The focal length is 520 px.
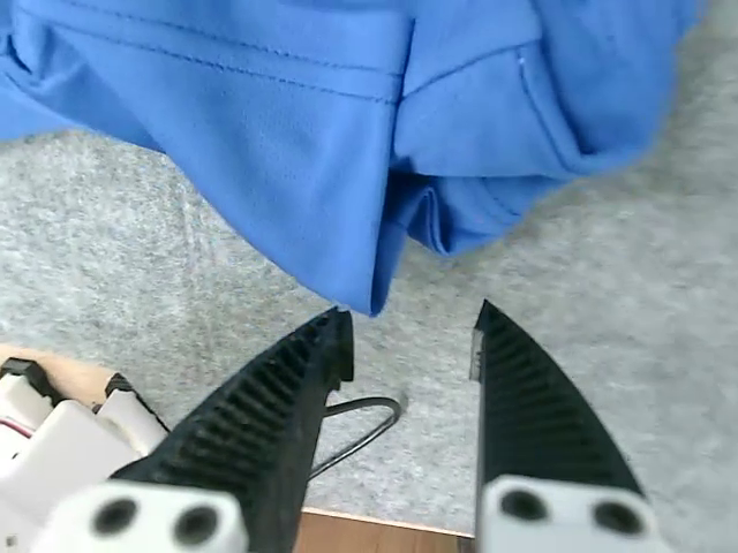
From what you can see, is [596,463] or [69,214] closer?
[596,463]

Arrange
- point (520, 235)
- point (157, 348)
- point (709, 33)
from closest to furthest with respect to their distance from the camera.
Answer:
1. point (709, 33)
2. point (520, 235)
3. point (157, 348)

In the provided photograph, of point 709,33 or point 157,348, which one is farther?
point 157,348

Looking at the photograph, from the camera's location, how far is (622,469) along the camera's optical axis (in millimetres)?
82

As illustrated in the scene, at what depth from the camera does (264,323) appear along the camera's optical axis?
0.710 feet

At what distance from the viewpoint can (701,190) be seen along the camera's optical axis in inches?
6.50

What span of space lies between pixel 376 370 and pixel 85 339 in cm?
13.0

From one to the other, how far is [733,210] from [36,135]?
0.776 feet

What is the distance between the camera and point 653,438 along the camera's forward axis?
0.222 m

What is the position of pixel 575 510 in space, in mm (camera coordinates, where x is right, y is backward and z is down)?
(29, -73, 33)

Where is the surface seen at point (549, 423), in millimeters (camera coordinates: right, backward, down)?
(33, -92, 27)

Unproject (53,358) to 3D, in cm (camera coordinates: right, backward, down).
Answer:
(-14.7, -24.9, 4.2)

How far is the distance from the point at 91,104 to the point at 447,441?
0.641 feet

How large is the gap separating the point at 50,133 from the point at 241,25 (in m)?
0.089

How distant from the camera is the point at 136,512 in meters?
0.074

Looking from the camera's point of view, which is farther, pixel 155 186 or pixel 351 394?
pixel 351 394

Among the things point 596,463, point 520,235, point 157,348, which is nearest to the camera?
point 596,463

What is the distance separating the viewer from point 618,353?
202 millimetres

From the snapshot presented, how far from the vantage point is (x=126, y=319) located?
22.5cm

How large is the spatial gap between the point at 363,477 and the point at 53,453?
0.453 ft

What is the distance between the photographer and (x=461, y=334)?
0.207 m

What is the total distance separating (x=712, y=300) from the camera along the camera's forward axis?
0.605 feet

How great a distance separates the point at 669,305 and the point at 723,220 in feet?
0.115
